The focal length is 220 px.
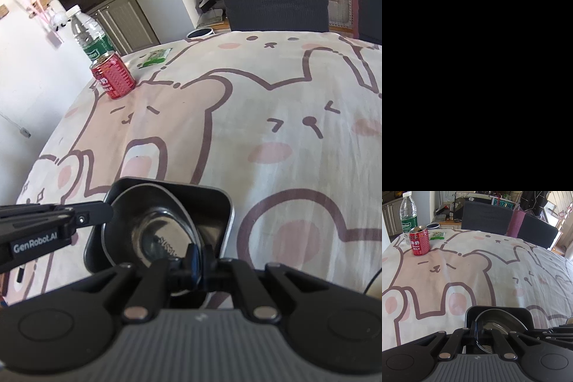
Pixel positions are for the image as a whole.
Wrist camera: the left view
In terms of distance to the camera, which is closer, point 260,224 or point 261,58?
point 260,224

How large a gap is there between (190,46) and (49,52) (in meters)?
0.782

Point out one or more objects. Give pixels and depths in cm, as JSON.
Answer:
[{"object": "black dish", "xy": [221, 206], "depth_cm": 17.5}]

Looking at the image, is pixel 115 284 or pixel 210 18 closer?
pixel 115 284

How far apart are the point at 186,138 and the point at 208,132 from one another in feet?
0.100

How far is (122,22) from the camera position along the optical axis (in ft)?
5.638

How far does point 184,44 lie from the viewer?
0.437 meters

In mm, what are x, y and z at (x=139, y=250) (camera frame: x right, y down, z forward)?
(-49, 55, 198)

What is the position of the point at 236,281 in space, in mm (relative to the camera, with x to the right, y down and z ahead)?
(17, 34, 76)

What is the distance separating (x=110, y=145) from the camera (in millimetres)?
342

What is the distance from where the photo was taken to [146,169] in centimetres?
28.5

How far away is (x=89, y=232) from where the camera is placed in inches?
10.82

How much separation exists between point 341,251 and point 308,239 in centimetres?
3.6

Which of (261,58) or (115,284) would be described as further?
(261,58)

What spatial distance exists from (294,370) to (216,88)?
1.144 feet

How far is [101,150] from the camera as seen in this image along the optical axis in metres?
0.345

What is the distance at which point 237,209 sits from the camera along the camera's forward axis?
0.215 m

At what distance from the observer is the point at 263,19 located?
583mm
